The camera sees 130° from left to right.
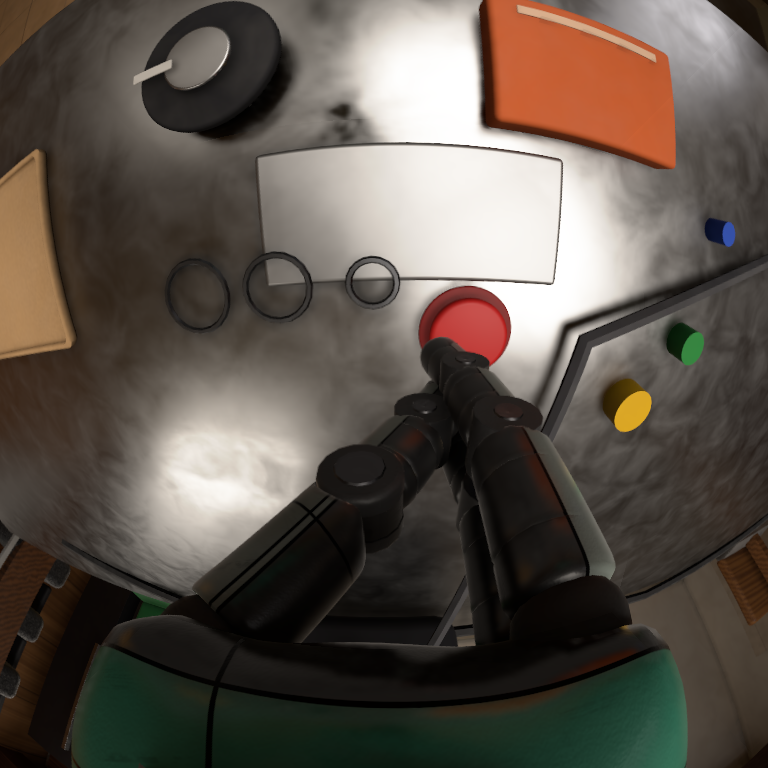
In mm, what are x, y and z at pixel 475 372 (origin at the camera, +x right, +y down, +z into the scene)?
(27, -3, 97)

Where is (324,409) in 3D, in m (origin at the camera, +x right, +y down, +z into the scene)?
(-0.053, 0.023, 0.296)

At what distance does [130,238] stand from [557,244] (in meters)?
0.346

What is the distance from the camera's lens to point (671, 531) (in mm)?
442

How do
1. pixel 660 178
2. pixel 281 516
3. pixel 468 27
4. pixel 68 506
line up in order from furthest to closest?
1. pixel 68 506
2. pixel 660 178
3. pixel 468 27
4. pixel 281 516

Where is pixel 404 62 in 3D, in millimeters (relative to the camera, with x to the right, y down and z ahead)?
(14, -220, 156)

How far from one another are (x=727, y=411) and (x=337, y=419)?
53.1cm

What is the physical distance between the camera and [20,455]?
14.44 inches

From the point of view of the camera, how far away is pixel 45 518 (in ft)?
1.563

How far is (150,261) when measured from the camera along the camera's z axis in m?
0.225

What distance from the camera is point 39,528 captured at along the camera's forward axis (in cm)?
51.9

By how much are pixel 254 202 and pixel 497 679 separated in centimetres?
26.7

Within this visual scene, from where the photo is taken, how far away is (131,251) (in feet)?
0.717

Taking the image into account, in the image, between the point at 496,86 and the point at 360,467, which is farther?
the point at 496,86

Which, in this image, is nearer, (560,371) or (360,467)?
(360,467)

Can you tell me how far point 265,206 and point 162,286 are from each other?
0.388 ft

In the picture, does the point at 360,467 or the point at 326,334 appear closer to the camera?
the point at 360,467

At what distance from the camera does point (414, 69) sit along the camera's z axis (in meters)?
0.159

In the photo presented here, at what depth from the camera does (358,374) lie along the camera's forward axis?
0.912 feet

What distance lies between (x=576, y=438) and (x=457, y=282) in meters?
0.213

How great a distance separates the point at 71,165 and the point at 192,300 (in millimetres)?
203

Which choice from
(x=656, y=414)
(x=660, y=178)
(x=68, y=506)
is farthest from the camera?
(x=68, y=506)

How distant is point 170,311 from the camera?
0.769 feet
